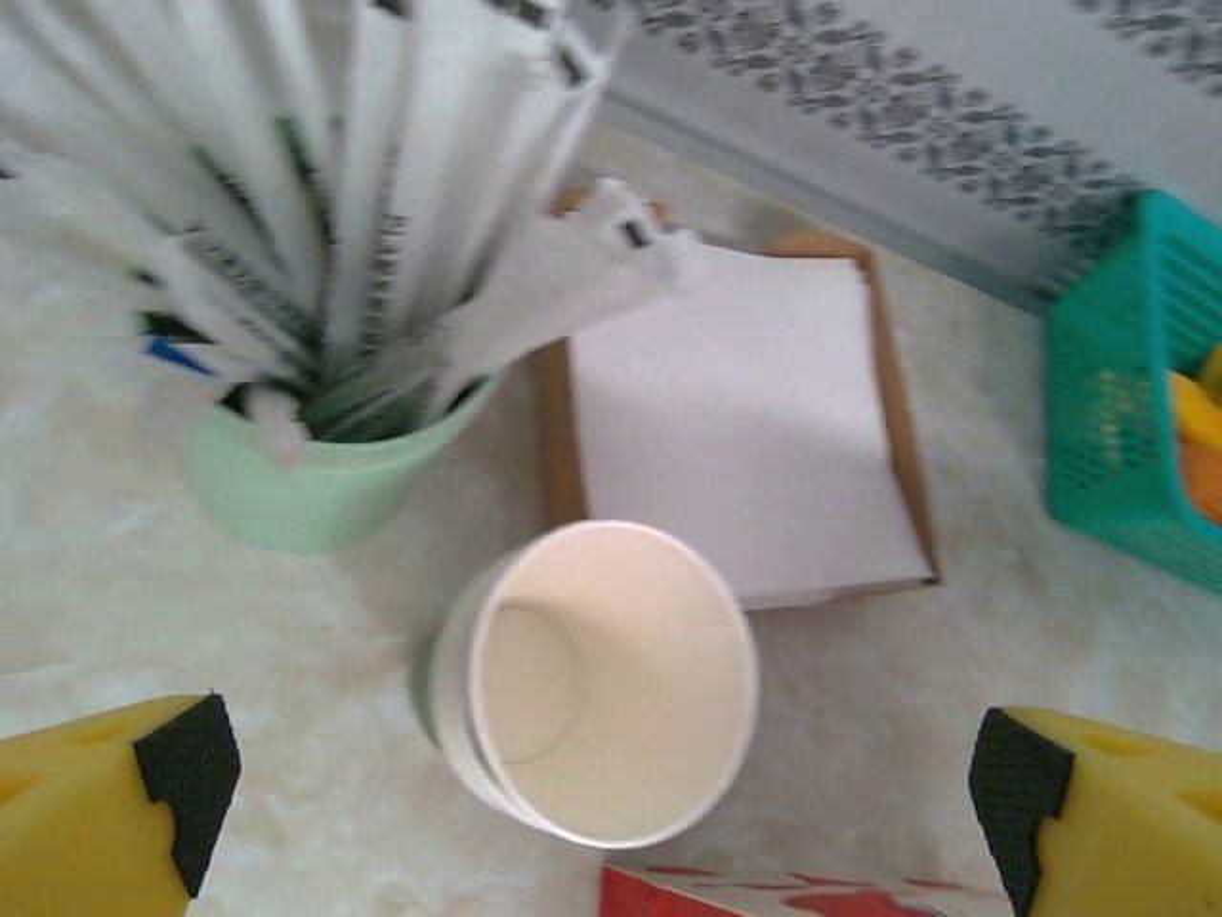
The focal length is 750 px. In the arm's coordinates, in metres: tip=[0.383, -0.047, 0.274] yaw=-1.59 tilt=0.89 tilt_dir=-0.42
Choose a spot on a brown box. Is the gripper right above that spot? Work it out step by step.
Brown box: at (566, 505)
Spot straight below the gripper: (331, 732)
Error right in the image ≈ 0.092 m
Error up in the image ≈ 0.104 m
Image right, in the arm's axes = (cos(yaw), sin(yaw)) = (cos(-1.59), sin(-1.59)) = (-0.019, -1.000)
Image up, in the arm's axes = (-sin(yaw), cos(yaw)) = (1.000, -0.019)
Move = error right × image right + error up × image up = 0.092 × (-0.019, -1.000) + 0.104 × (1.000, -0.019) = (0.102, -0.094) m
Target = tip + move = (0.383, -0.047) + (0.102, -0.094) = (0.485, -0.141) m
Length of the move = √(0.102² + (-0.094)²) = 0.139 m
Lined up (within 0.02 m)? 0.139 ≥ 0.02, so no
